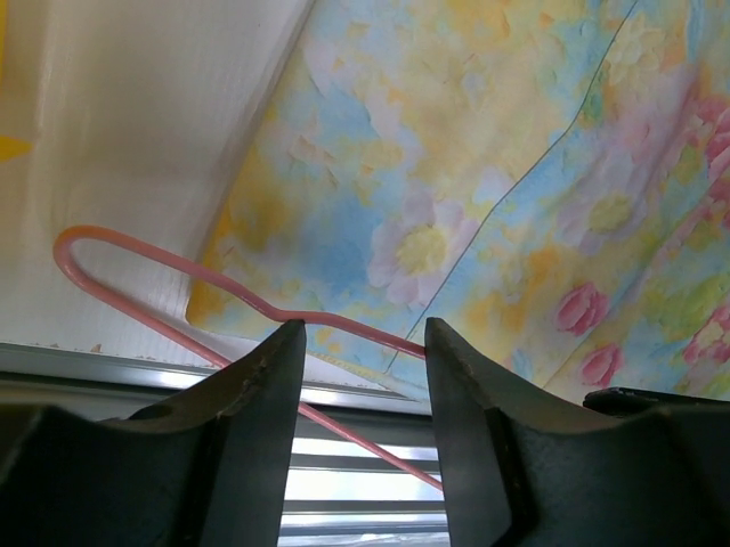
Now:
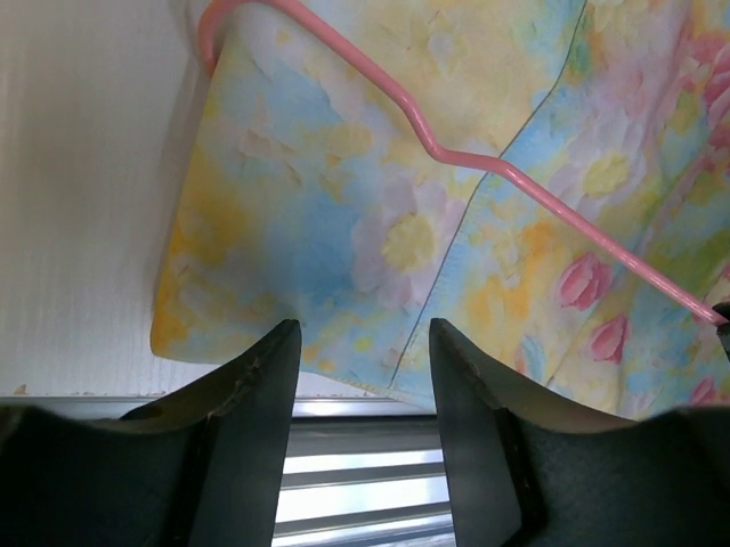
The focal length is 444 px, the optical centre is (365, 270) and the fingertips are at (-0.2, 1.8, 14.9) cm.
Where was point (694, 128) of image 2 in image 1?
[695, 179]
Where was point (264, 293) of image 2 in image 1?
[292, 279]
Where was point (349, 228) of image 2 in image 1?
[372, 230]
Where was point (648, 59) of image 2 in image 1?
[656, 114]
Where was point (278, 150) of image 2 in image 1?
[322, 157]
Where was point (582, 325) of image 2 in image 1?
[575, 349]
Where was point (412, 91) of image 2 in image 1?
[443, 120]
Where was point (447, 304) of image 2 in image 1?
[448, 309]
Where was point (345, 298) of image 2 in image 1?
[359, 290]
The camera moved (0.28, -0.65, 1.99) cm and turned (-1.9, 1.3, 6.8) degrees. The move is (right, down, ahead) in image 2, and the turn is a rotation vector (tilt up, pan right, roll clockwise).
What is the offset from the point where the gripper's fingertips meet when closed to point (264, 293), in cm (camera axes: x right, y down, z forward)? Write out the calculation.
Same point in image 1: (292, 279)
Lens distortion: small
With the camera's turn undone = (292, 279) rotated by (1.9, -1.3, -6.8) degrees = (282, 274)
Disparity in y = 274 − 293 = -19 px
Pixels from centre = 274 − 270 = 4 px
Depth = (focal length × move down − pixels from centre × move ahead) ÷ disparity = (444 × (-0.65) − 4 × 1.99) ÷ (-19) = (-288.6 − 7.96) ÷ (-19) = -296.56 ÷ (-19) = 15.6 cm
Right of the camera = (x − centre x) × depth ÷ focal length = (264 − 365) × 15.6 ÷ 444 = -3.5 cm
Down from the camera = (y − centre y) × depth ÷ focal length = (293 − 270) × 15.6 ÷ 444 = 0.8 cm
Offset = (right, down, depth) − fingertips = (-3.5, 0.8, 15.6) − (-0.2, 1.8, 14.9) = (-3.3, -1.0, 0.7) cm
Is that point where the fingertips would close? maybe
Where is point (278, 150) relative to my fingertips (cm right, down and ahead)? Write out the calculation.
Same point in image 1: (322, 157)
Lens distortion: small
With the camera's turn undone = (322, 157) rotated by (1.9, -1.3, -6.8) degrees = (297, 147)
Disparity in x = 297 − 278 = 19 px
Pixels from centre = 297 − 365 = -68 px
Depth = (focal length × move right − pixels from centre × move ahead) ÷ disparity = (444 × 0.28 − (-68) × 1.99) ÷ 19 = (124.32 − (-135.32)) ÷ 19 = 259.64 ÷ 19 = 13.7 cm
Right of the camera = (x − centre x) × depth ÷ focal length = (278 − 365) × 13.7 ÷ 444 = -2.7 cm
Down from the camera = (y − centre y) × depth ÷ focal length = (150 − 270) × 13.7 ÷ 444 = -3.7 cm
Offset = (right, down, depth) − fingertips = (-2.7, -3.7, 13.7) − (-0.2, 1.8, 14.9) = (-2.5, -5.5, -1.2) cm
Is that point where the fingertips would close? no
